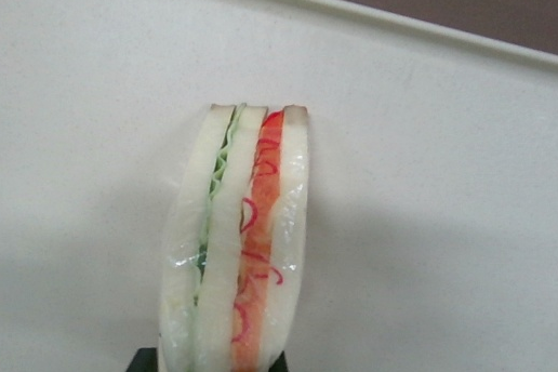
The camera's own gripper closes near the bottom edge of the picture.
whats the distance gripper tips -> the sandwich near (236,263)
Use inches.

About 2.0 in.

